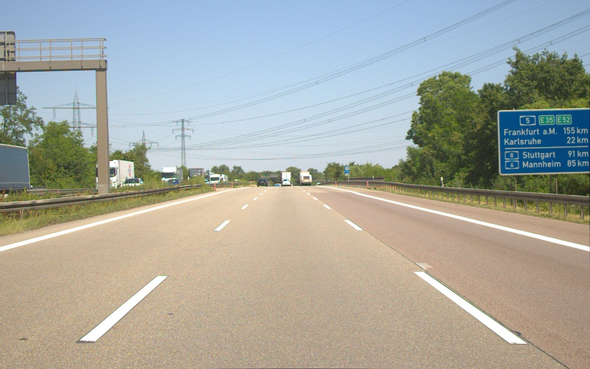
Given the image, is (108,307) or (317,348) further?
(108,307)

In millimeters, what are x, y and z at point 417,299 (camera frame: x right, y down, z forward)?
(1482, 1405, 12550)

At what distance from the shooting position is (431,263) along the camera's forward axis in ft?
57.0

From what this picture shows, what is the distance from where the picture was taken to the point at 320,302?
12.3 meters

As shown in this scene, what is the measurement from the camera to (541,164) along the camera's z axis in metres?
49.3

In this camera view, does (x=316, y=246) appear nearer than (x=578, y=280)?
No

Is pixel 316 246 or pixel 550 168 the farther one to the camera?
pixel 550 168

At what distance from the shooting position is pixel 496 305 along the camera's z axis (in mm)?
11992

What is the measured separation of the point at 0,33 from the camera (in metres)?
51.0

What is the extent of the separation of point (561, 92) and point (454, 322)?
55178mm

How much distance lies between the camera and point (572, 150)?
4935 centimetres

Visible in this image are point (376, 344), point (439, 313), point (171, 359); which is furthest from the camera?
point (439, 313)

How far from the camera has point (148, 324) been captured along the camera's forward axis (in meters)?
10.4

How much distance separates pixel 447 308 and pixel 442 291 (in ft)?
5.61

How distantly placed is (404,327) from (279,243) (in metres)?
11.9

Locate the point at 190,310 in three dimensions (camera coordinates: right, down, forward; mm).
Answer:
(-1120, 1404, 11502)

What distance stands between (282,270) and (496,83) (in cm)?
5511

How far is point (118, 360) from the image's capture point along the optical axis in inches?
334

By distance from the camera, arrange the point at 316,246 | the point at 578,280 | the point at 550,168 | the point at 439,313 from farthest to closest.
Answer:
1. the point at 550,168
2. the point at 316,246
3. the point at 578,280
4. the point at 439,313

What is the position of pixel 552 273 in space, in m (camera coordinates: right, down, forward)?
(3.82, 1.35, 15.52)

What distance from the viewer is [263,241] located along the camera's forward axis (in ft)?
75.2

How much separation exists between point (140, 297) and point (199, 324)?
7.98ft

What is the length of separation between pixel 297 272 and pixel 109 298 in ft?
12.9
